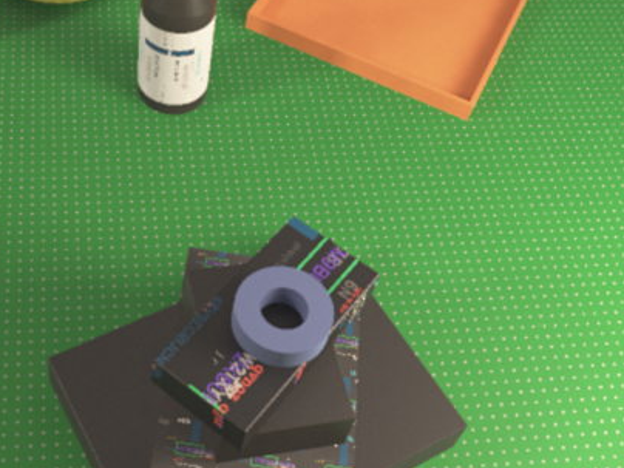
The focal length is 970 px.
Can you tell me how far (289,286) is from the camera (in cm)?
64.5

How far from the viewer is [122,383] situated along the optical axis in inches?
28.45

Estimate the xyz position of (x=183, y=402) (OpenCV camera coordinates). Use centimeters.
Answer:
(-8.4, 11.0, 63.2)

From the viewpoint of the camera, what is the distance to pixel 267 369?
0.628 m

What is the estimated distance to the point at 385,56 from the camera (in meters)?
1.031

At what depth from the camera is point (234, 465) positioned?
0.665m

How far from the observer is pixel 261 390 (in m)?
0.620

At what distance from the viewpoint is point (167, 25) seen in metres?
0.846

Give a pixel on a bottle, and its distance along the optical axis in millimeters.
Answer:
(176, 30), 850 millimeters

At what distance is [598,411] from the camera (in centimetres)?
82.9

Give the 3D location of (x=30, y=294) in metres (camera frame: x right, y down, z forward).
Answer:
(-0.236, 0.051, 0.798)
